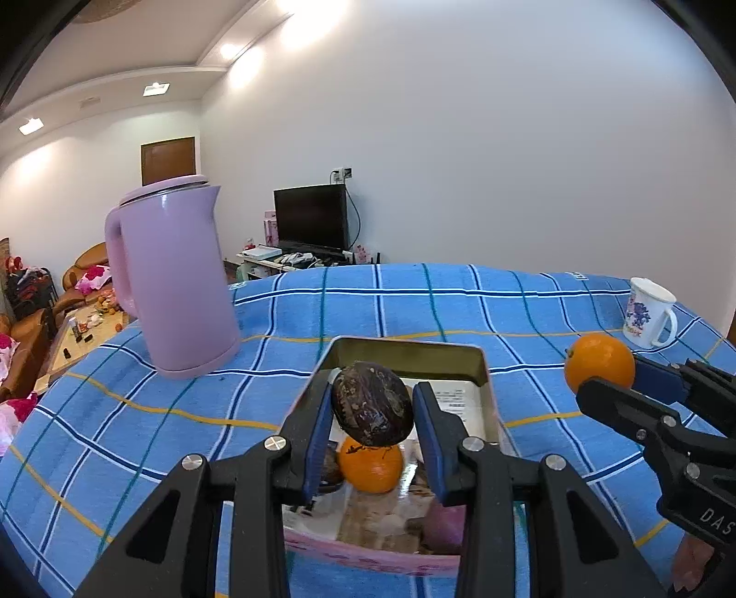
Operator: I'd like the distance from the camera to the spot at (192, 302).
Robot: Its depth is about 27.1 cm.
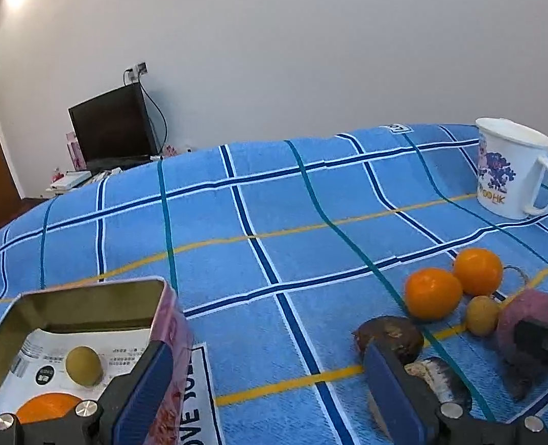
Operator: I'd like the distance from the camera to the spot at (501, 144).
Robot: Its depth is about 25.4 cm.
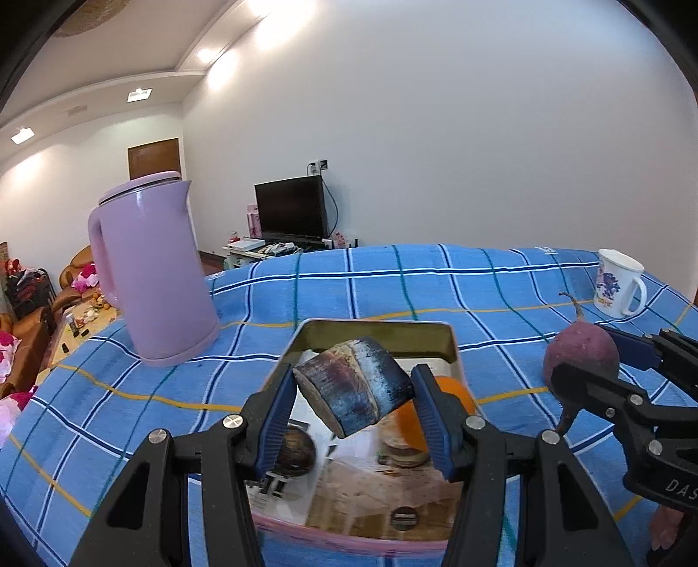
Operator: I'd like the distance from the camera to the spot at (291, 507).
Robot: Its depth is about 13.4 cm.
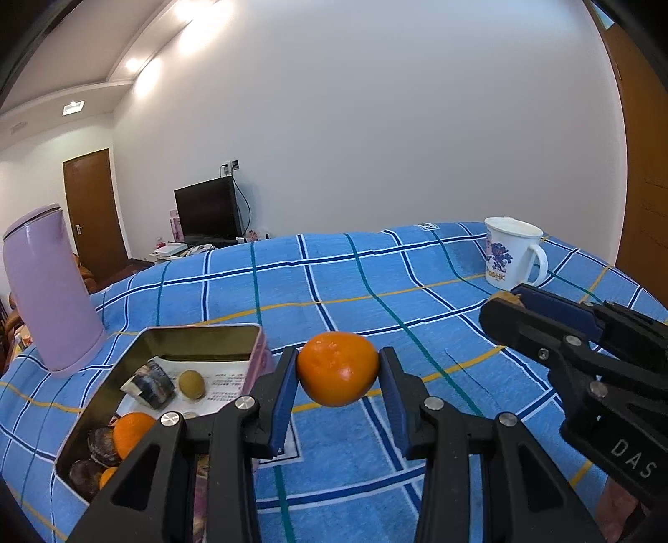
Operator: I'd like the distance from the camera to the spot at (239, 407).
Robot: Its depth is about 7.3 cm.
